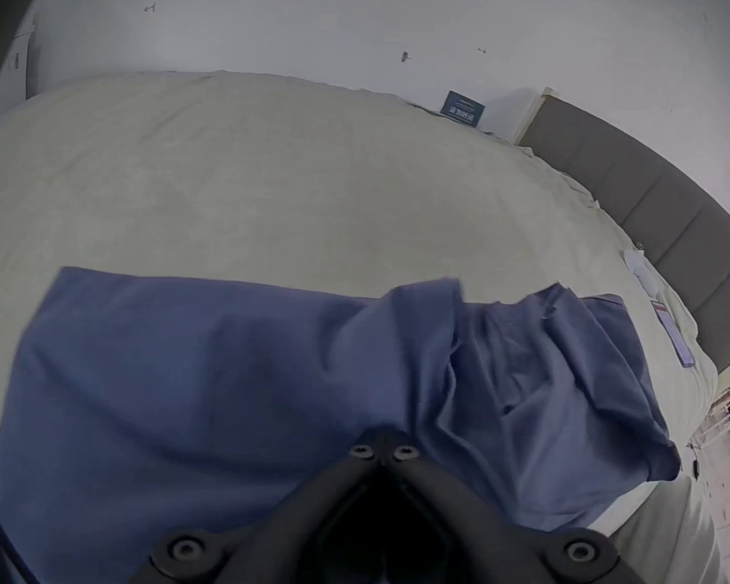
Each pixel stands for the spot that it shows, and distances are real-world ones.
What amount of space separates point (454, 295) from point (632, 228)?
81.2 cm

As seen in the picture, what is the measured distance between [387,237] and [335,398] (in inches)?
5.94

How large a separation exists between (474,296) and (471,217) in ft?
0.447

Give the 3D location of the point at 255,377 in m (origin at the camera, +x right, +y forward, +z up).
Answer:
(-0.047, 0.115, -0.036)

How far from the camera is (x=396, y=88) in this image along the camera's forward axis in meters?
0.912

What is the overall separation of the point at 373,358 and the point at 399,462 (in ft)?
0.168

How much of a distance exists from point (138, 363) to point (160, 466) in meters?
0.045

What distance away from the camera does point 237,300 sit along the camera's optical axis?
0.427 ft

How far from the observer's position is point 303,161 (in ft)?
0.919

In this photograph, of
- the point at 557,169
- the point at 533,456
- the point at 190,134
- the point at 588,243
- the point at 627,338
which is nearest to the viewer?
the point at 533,456

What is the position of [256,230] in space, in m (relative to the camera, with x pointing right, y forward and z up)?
(-0.077, 0.191, 0.044)

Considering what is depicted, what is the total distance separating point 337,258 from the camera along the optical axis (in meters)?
0.197

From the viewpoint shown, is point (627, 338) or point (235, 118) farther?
point (235, 118)

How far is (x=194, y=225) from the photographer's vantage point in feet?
0.579

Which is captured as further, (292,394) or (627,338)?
(627,338)

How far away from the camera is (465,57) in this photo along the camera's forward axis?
0.826 meters

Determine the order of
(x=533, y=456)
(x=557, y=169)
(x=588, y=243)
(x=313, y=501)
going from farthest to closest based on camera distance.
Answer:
(x=557, y=169), (x=588, y=243), (x=533, y=456), (x=313, y=501)

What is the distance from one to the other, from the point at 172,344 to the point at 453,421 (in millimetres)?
131

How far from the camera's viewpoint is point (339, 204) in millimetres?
243

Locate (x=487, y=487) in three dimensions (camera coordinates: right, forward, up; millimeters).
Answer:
(51, 95, -82)

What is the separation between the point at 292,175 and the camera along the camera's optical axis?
254 millimetres

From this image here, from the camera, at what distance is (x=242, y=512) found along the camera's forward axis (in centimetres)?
8.3
